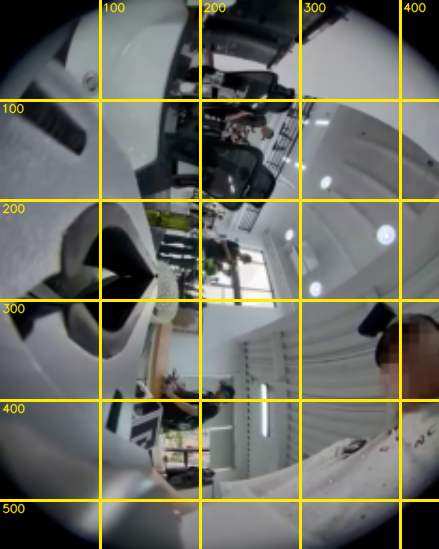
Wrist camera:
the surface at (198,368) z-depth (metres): 3.5
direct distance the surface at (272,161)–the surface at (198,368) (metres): 8.1
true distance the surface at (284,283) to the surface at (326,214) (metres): 3.0
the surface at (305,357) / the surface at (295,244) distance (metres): 4.4
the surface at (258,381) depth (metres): 3.0
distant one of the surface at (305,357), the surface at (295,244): surface at (295,244)
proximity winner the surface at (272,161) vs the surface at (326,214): surface at (326,214)
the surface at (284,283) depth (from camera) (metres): 4.8
